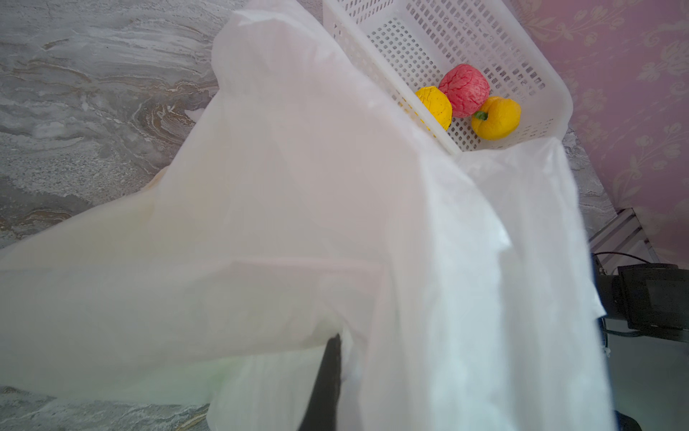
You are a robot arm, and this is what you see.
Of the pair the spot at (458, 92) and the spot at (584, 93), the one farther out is the spot at (584, 93).
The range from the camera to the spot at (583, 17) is 531 mm.
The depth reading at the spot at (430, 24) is 411 mm.
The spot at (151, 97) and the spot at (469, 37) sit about 459 mm from each other.
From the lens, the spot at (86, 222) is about 226 mm away.
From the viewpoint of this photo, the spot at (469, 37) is 388 mm away.
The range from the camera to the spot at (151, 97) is 275 mm.
